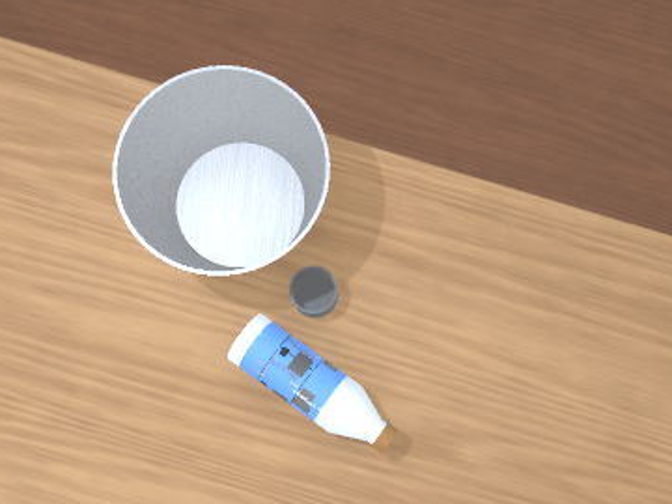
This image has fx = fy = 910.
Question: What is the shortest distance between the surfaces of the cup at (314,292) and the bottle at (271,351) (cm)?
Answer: 2.6

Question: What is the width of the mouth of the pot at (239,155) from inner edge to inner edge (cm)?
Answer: 19.7

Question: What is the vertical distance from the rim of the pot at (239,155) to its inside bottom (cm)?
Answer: 13.1

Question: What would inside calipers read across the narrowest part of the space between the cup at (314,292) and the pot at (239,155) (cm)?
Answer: 2.2

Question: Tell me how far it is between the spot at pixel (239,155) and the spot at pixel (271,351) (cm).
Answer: 23.0

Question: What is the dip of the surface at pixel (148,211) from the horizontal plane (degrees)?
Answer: 78

